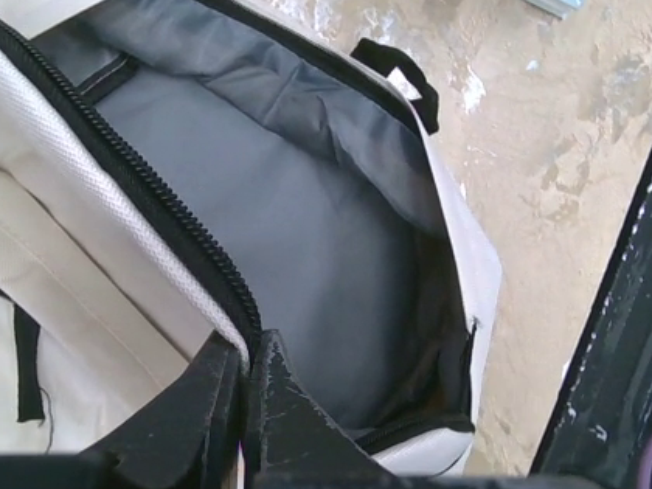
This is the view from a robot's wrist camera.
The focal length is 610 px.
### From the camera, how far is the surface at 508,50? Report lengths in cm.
40.0 cm

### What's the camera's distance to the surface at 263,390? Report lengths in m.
0.101 m

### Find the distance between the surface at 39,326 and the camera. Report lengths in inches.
11.3 in

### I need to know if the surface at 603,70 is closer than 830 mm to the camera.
yes

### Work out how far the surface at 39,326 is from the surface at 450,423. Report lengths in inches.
8.2 in

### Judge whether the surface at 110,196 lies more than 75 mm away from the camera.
yes

